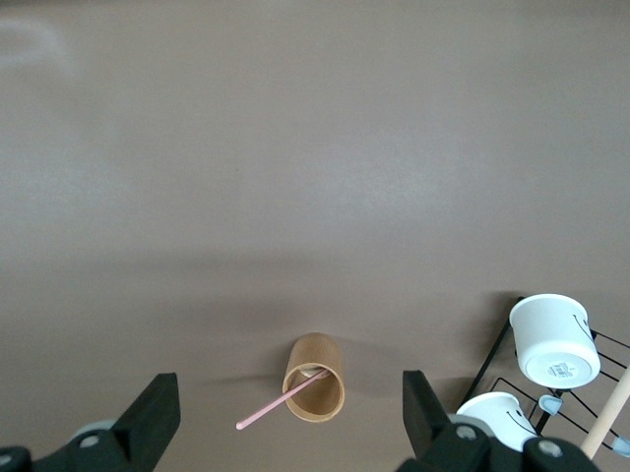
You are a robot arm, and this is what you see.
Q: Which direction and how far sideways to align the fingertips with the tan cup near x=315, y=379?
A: 1.1 cm to the right
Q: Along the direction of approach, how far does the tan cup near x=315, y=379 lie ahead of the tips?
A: 34.7 cm
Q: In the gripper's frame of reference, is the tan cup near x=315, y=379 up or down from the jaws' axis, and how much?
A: 17.9 cm down
